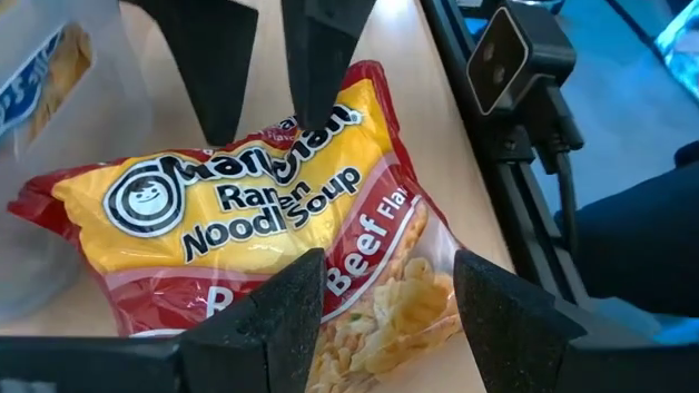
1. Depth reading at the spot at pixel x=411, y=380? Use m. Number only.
0.128
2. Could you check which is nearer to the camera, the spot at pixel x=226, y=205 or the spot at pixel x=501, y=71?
spot at pixel x=226, y=205
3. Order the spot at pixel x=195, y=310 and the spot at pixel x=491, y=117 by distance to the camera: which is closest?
spot at pixel x=195, y=310
